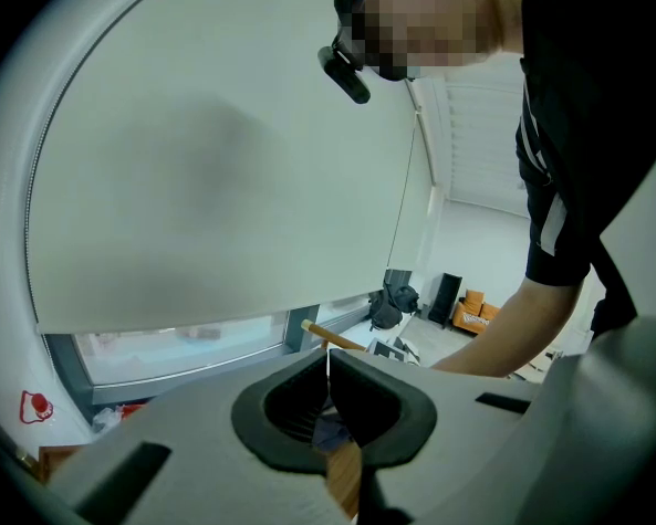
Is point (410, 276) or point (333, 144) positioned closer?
point (333, 144)

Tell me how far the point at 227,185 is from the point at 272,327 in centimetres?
71.3

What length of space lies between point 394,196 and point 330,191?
704mm

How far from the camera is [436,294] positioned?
9.743 ft

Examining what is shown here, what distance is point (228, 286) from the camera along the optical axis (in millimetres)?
378

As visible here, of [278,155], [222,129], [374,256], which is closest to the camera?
[222,129]

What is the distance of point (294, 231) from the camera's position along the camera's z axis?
0.50 metres

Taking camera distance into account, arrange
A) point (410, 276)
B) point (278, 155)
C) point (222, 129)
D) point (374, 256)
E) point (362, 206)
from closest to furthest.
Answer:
point (222, 129)
point (278, 155)
point (362, 206)
point (374, 256)
point (410, 276)

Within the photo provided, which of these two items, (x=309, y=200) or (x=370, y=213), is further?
(x=370, y=213)

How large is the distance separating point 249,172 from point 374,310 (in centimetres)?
135.3

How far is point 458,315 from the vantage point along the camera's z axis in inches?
103.16

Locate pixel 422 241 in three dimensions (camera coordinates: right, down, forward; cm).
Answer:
(155.7, -35.8, 255.9)

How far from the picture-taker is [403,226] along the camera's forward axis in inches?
53.72

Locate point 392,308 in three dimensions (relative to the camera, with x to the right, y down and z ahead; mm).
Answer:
(578, 415, 1413)

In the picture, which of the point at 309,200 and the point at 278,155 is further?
the point at 309,200

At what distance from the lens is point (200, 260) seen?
314 millimetres

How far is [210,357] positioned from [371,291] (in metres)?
1.01

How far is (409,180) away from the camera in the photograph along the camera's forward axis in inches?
51.43

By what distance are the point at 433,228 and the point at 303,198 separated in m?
2.75

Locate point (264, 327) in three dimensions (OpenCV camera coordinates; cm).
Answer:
(-33.1, 34.3, 80.7)

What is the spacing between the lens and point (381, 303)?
4.480ft

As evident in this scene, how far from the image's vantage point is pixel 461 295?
280.2 centimetres

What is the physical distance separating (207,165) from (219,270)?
0.772ft
